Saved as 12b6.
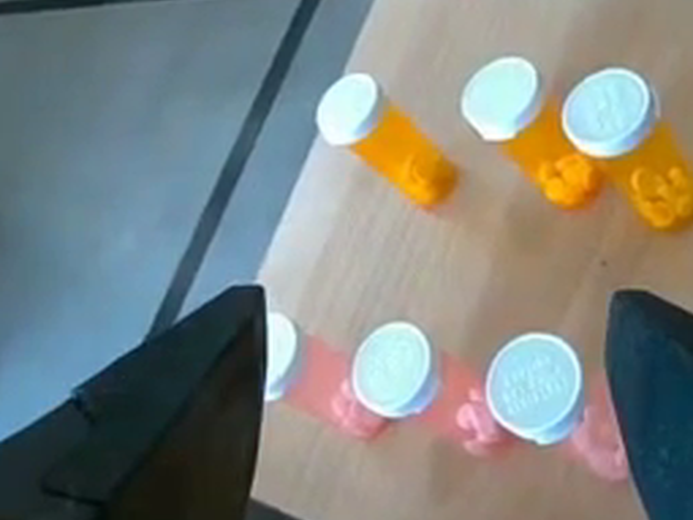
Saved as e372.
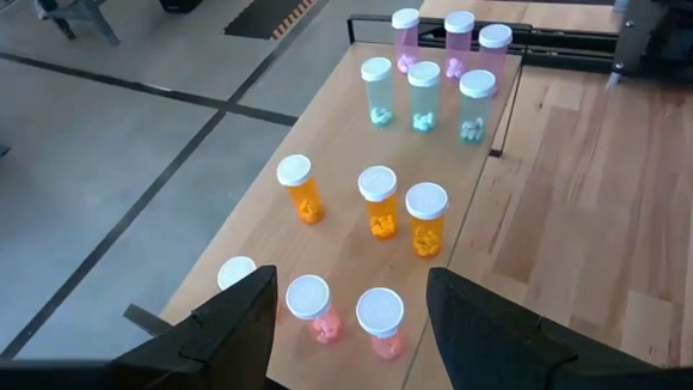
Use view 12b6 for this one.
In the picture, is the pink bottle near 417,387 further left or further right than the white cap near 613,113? left
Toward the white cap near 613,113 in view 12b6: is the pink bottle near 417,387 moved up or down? up
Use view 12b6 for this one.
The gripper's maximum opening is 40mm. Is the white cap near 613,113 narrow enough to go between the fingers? yes
